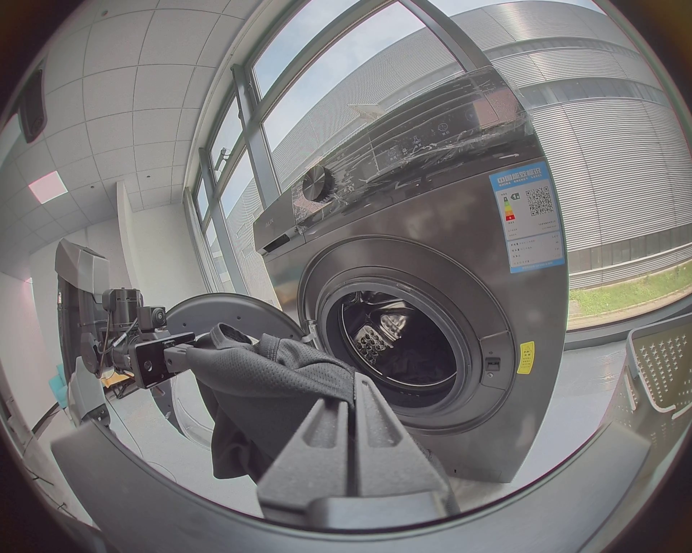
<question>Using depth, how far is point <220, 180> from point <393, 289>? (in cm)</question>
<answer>approx 280.0 centimetres</answer>
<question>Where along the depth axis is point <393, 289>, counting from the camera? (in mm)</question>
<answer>I'd estimate 279 millimetres.</answer>
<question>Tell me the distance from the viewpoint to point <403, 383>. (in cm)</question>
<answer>Around 42.7 centimetres.</answer>
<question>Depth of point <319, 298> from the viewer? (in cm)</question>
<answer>Depth: 40.3 centimetres.</answer>
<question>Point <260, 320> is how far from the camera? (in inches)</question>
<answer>I'd say 15.7 inches.</answer>
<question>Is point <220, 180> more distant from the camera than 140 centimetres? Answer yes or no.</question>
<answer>yes</answer>
